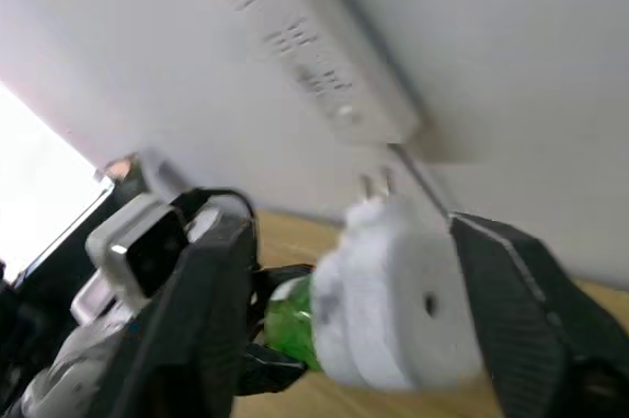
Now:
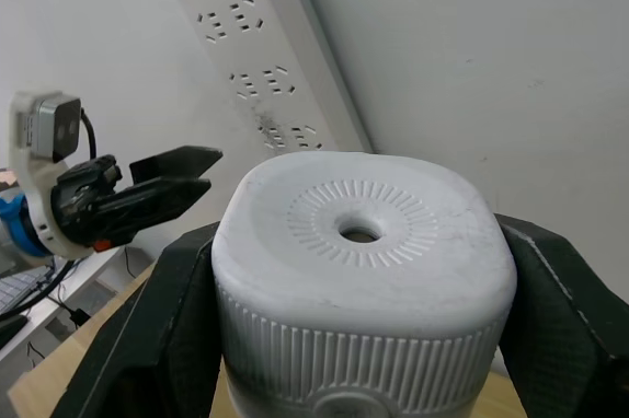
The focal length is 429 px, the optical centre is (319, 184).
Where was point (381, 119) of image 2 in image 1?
[403, 49]
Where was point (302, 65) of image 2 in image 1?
[320, 13]
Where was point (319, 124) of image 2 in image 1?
[346, 64]
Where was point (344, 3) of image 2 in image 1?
out of view
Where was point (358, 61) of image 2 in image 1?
out of view
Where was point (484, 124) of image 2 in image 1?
[494, 32]
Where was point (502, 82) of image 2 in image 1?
out of view
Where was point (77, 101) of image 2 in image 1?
moved
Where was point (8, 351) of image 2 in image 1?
hidden
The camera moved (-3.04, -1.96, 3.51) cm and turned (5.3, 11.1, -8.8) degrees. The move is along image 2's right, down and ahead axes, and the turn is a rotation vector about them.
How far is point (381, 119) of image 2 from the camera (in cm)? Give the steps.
Match in image 1: (403, 49)
Lens distortion: small
Corrected for the turn = (403, 49) rotated by (-5.3, -11.1, 8.8) degrees = (334, 101)
Parallax in x = 334 - 381 = -47 px
Pixels from centre = 334 - 319 = 15 px
Depth = (focal length * move right - pixels from centre * move ahead) / parallax = (429 * (-3.04) - 15 * 3.51) / (-47) = (-1304.16 - 52.65) / (-47) = -1356.81 / (-47) = 28.9 cm
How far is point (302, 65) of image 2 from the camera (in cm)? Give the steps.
Match in image 1: (320, 13)
Lens distortion: small
Corrected for the turn = (320, 13) rotated by (-5.3, -11.1, 8.8) degrees = (260, 51)
Parallax in x = 260 - 302 = -42 px
Pixels from centre = 260 - 319 = -59 px
Depth = (focal length * move right - pixels from centre * move ahead) / parallax = (429 * (-3.04) - (-59) * 3.51) / (-42) = (-1304.16 - (-207.09)) / (-42) = -1097.07 / (-42) = 26.1 cm
